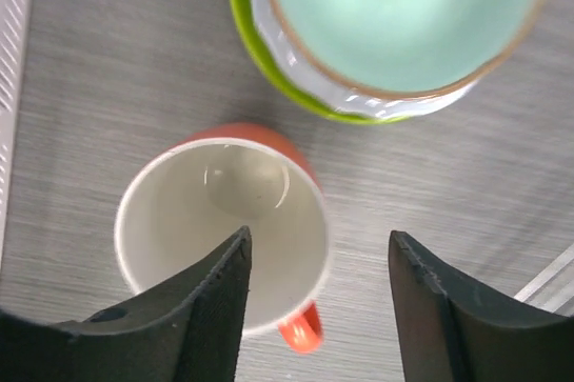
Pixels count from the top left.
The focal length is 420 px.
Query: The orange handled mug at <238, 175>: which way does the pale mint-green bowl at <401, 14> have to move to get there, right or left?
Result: Left
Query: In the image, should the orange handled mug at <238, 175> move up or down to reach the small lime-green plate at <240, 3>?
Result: Up
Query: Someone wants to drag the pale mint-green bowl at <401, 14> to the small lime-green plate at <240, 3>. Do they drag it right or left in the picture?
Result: Left
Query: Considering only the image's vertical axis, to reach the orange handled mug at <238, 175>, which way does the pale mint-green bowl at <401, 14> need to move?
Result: Down
